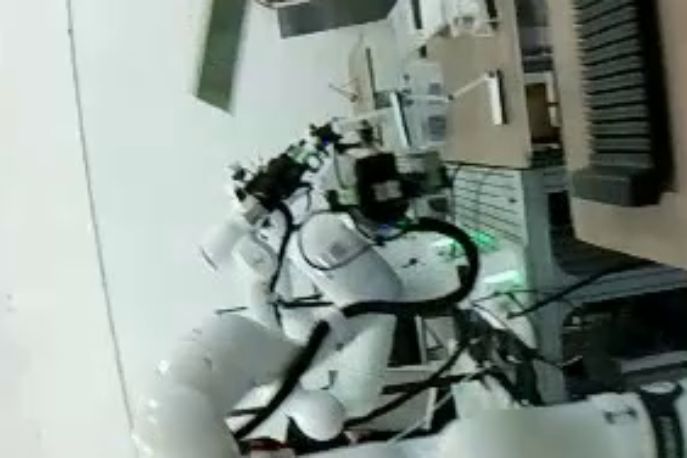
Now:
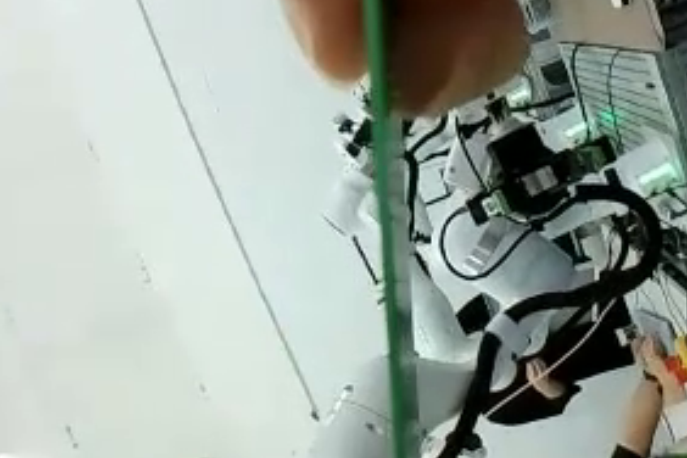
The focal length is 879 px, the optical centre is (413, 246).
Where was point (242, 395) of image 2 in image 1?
[74, 447]
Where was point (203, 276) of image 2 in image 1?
[64, 322]
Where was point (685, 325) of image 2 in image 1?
hidden
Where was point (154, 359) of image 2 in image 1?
out of view
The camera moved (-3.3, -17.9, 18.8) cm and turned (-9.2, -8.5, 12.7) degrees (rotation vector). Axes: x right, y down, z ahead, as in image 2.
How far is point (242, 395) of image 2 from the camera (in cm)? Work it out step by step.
In image 1: (74, 447)
Lens distortion: too large to triangulate
Depth by eye: about 554.9 cm
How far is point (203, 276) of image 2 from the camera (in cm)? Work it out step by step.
In image 1: (64, 322)
Lens distortion: too large to triangulate
Depth by eye: about 528.4 cm
